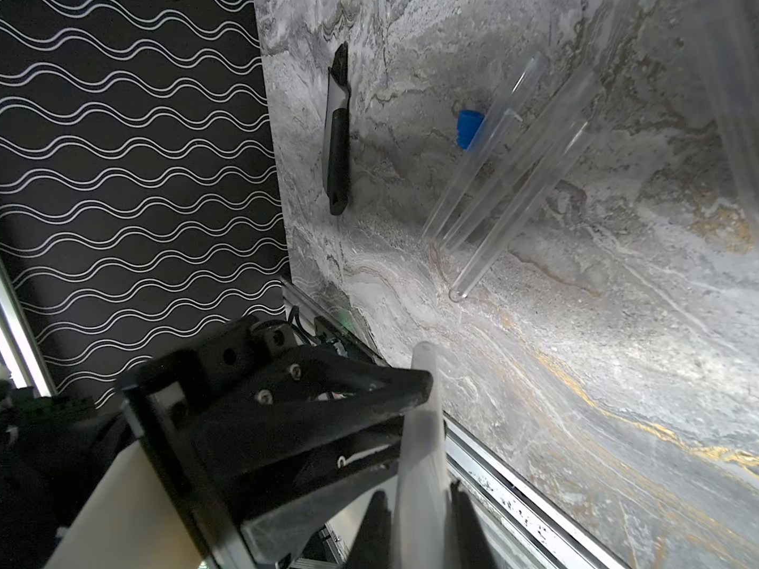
Slicing the image top to bottom at a point between the test tube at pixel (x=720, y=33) and the blue stopper, would the blue stopper be in the right or left half?
[a] left [b] right
a
Holding the test tube still, which way must the gripper be shifted, right or left as the camera sees it, to end up at the test tube?
[a] left [b] right
b
